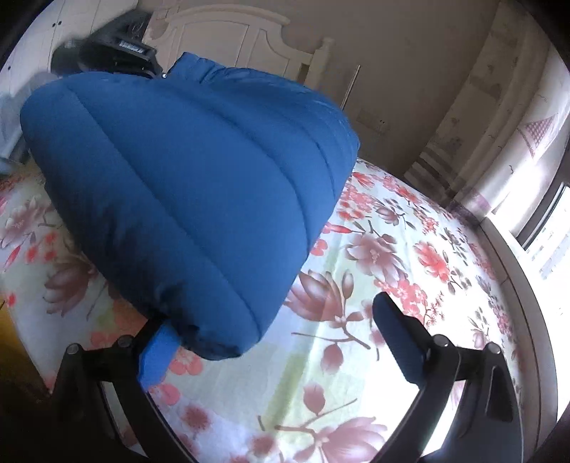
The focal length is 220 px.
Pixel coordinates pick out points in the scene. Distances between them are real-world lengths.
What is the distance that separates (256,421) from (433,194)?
96.2cm

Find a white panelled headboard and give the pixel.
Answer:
(228, 32)

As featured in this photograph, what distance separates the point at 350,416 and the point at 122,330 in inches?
5.80

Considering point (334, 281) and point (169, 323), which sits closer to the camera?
point (169, 323)

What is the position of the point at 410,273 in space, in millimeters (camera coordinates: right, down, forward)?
(144, 44, 218)

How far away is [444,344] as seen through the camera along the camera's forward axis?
2.39 inches

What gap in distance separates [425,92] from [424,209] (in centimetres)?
90.0

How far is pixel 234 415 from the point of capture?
0.084m

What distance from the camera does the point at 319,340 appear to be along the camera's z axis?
0.134 m

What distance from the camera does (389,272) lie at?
0.684 ft

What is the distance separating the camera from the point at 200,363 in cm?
10.0

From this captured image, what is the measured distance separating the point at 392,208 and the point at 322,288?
23.5cm

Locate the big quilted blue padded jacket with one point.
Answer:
(200, 185)

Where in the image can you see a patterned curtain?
[505,118]

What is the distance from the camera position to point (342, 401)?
4.09 inches

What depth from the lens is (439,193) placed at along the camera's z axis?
0.718 meters

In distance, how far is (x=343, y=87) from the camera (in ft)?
3.082

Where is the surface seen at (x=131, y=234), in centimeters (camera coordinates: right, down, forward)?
(-5.3, 0.0, 6.3)

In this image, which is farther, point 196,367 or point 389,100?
point 389,100

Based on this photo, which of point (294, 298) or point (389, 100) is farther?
point (389, 100)
